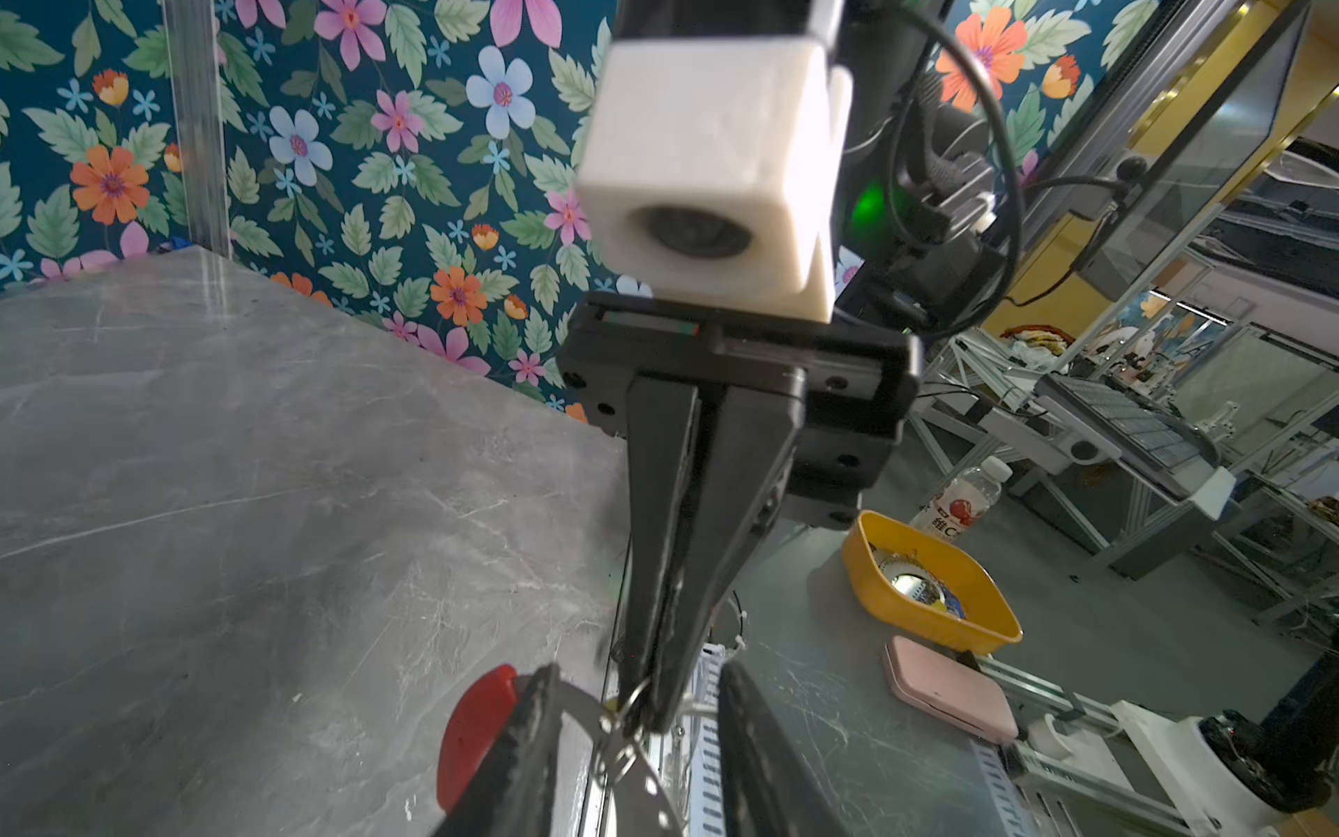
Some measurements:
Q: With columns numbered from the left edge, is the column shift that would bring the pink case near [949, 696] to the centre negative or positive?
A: negative
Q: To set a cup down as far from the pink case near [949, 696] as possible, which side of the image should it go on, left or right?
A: left
